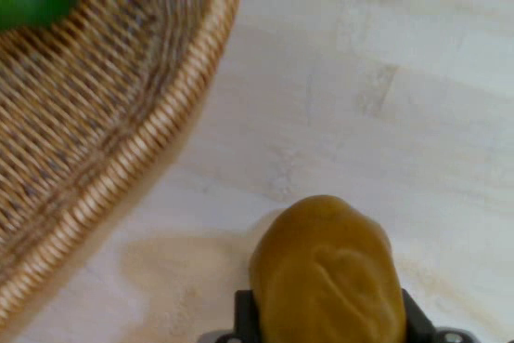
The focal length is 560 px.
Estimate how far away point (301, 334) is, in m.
0.155
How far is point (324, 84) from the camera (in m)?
0.252
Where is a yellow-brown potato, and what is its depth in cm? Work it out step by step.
Pixel: (328, 296)
Endpoints: (259, 323), (401, 290)
Size in the image = sqrt((401 - 259)^2 + (323 - 290)^2) = 146 px
Actual size: about 4.1 cm
Distance from the camera = focal length * actual size / size in the image = 560 * 4.1 / 146 = 15.7 cm
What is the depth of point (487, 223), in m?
0.239
